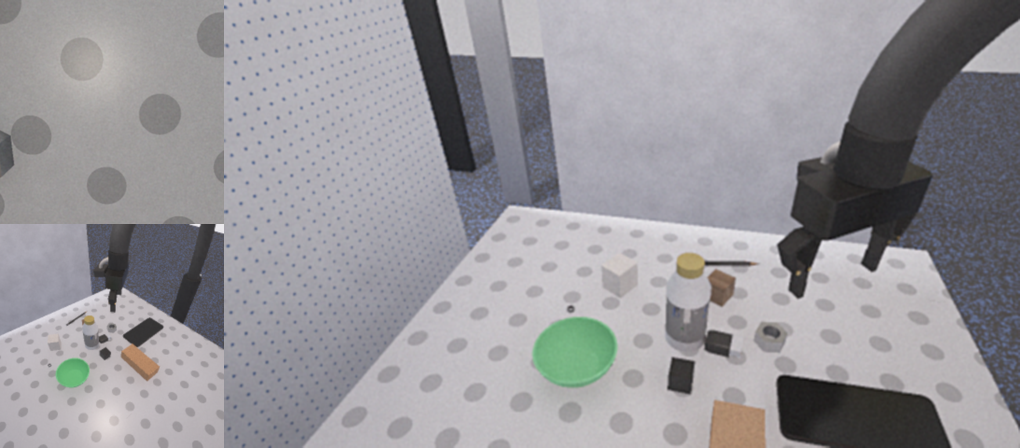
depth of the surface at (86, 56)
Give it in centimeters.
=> 16.3 centimetres.
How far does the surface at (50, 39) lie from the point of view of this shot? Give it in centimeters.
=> 16.2 centimetres.
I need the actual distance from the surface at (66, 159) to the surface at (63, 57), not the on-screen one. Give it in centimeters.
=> 6.0 centimetres.
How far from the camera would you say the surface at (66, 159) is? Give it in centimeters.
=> 17.6 centimetres.
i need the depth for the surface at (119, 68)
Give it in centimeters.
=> 16.3 centimetres.
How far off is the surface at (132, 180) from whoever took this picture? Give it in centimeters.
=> 17.6 centimetres.
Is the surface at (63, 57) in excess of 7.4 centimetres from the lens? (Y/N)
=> Y.
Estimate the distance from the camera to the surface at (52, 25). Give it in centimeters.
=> 16.1 centimetres.
